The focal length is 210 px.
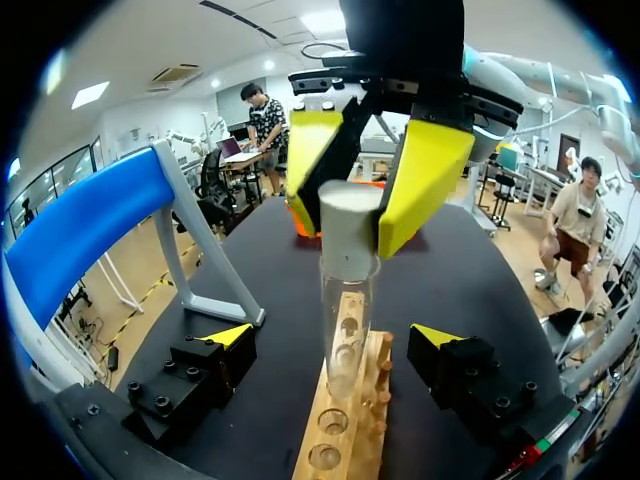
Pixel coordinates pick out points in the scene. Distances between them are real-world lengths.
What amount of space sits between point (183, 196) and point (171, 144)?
270.2 centimetres

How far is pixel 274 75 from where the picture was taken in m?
3.863

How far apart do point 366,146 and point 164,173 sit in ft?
6.389

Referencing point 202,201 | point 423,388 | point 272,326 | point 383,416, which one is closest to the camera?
point 383,416

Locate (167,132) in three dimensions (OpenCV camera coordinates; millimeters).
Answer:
(-1898, -1375, 1634)

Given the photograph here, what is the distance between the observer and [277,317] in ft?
0.988

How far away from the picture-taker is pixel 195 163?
2.505 m

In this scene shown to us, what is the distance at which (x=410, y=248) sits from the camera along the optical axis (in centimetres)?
43.1

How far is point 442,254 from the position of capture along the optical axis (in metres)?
0.406

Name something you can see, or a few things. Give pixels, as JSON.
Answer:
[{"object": "white stopper", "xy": [349, 228]}, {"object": "clear test tube", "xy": [345, 320]}]

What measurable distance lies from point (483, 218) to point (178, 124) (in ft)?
20.104

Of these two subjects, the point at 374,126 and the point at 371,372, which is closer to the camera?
the point at 371,372

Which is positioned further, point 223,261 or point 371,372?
point 223,261

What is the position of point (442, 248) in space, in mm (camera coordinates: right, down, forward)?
(249, -4, 425)

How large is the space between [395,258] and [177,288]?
1.324ft

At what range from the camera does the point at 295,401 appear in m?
0.195

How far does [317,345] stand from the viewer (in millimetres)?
260

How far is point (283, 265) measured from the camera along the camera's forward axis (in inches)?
15.85
